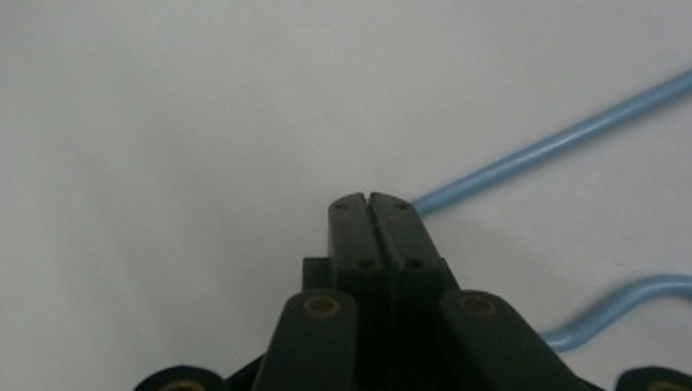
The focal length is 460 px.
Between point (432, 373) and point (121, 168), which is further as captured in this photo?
point (121, 168)

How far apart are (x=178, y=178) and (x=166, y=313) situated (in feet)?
0.123

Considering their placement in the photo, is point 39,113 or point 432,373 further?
point 39,113

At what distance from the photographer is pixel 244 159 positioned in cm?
12.5

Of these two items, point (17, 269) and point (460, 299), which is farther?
point (17, 269)

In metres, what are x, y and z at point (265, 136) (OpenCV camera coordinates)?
(-0.022, -0.016, 0.126)

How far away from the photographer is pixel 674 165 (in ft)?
0.345

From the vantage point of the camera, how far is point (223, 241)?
0.122m

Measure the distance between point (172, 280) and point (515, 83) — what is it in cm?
10.2

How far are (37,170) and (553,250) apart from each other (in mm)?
147

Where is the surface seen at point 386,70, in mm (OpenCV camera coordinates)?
(10, -33, 123)

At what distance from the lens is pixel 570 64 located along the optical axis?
11.4 centimetres

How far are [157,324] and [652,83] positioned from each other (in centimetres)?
13.6

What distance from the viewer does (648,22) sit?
0.113 m

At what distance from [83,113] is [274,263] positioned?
0.078 meters

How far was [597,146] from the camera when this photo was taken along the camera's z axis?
0.358 ft

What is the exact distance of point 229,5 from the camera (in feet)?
0.447

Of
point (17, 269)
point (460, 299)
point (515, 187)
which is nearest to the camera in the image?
point (460, 299)

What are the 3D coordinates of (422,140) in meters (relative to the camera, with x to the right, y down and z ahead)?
(0.019, -0.014, 0.117)

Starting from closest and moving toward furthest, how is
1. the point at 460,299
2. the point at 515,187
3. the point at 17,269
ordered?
1. the point at 460,299
2. the point at 515,187
3. the point at 17,269

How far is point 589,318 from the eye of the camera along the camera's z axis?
102 millimetres

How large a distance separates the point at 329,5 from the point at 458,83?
4.3 centimetres

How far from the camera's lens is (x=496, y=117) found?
115 millimetres
